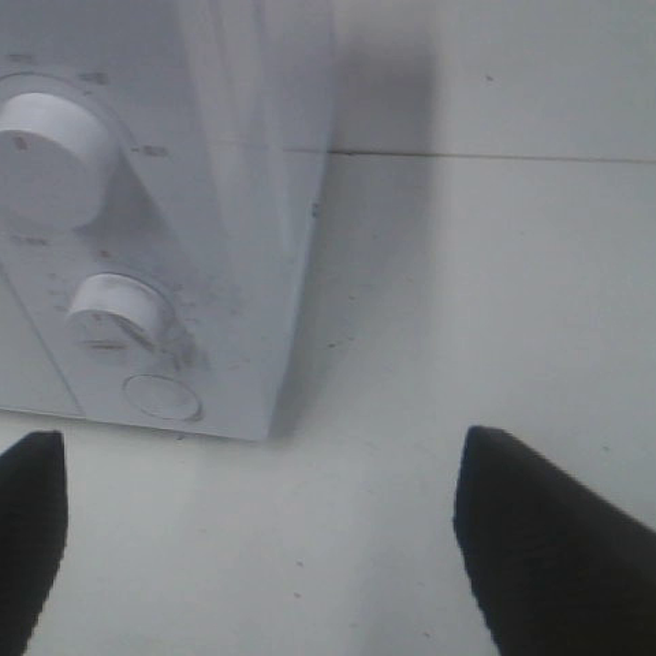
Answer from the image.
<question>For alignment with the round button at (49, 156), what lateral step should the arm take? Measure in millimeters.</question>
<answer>left: 56 mm</answer>
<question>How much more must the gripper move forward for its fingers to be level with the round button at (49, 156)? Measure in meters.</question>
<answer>0.091 m</answer>
